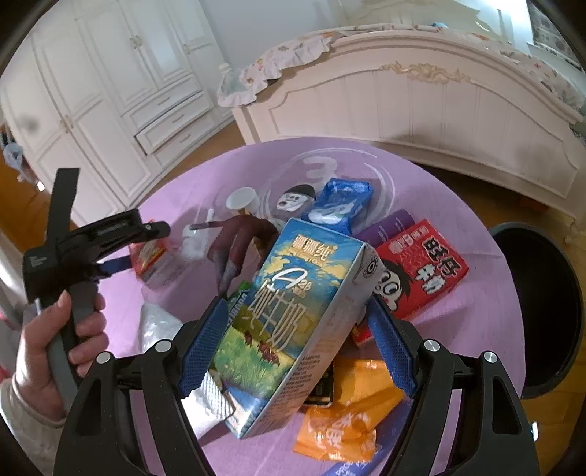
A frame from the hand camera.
In camera coordinates, the orange packet seen at (348, 413) has a depth of 8.9 cm.
Of the bed seen at (421, 102) and the spot at (232, 321), the one in front from the camera's view is the spot at (232, 321).
Between the spot at (216, 91) and the white cup seen at (241, 199), the one closer to the camera is the white cup seen at (241, 199).
Of the spot at (267, 245) and the spot at (254, 204), the camera is closer to the spot at (267, 245).
